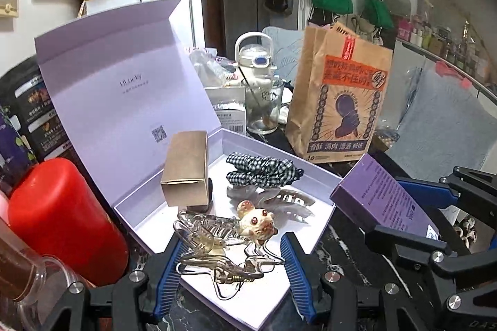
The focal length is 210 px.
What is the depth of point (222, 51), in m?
3.399
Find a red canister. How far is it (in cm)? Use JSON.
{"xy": [54, 212], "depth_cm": 13.4}
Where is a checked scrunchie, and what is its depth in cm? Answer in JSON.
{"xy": [261, 171], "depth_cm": 23.6}
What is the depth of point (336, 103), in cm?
29.4
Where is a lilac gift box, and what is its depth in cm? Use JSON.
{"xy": [371, 197], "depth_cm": 11.0}
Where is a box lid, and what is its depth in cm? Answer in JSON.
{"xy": [124, 84], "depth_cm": 24.3}
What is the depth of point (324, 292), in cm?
7.0
